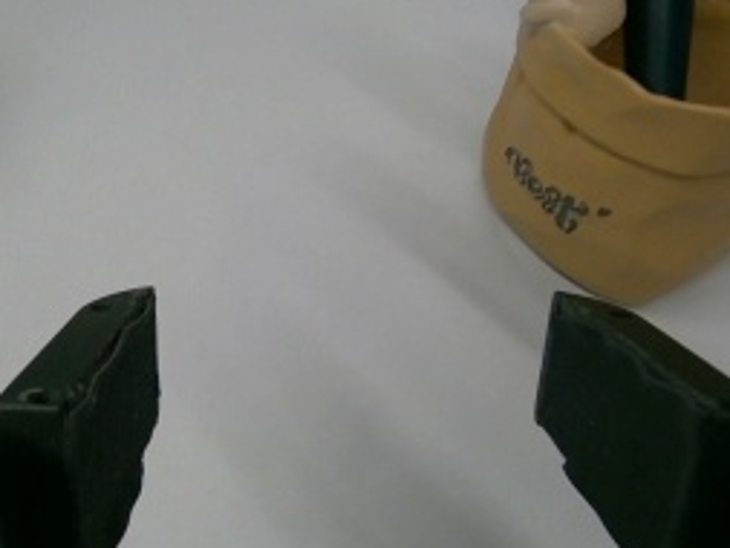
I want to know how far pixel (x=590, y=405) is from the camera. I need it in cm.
9.2
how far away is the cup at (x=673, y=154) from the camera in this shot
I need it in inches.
6.0
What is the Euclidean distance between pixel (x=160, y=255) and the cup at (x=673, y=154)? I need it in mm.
164
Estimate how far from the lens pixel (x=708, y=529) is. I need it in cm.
7.4
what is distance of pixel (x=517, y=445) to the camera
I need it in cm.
18.0
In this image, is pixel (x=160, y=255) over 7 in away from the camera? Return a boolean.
true
